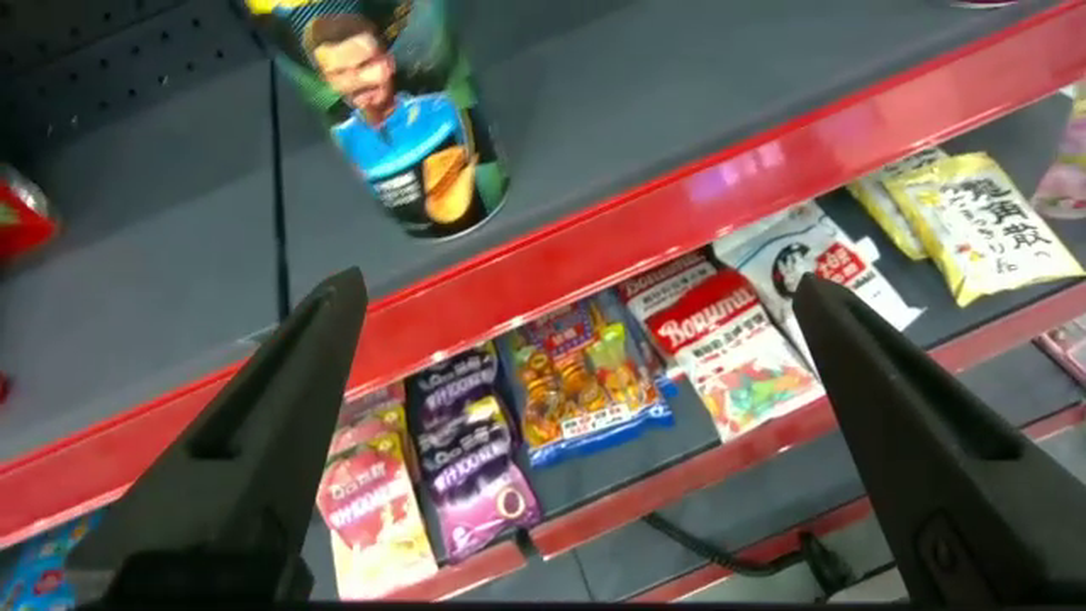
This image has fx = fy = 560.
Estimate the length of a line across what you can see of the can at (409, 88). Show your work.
True size ≈ 6.1 cm
Opposite edges: (329, 129), (466, 60)
Size in the image = √((466 − 329)² + (129 − 60)²) = 153 px
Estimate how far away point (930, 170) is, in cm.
68.0
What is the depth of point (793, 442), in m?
0.611
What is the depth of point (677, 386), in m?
0.621
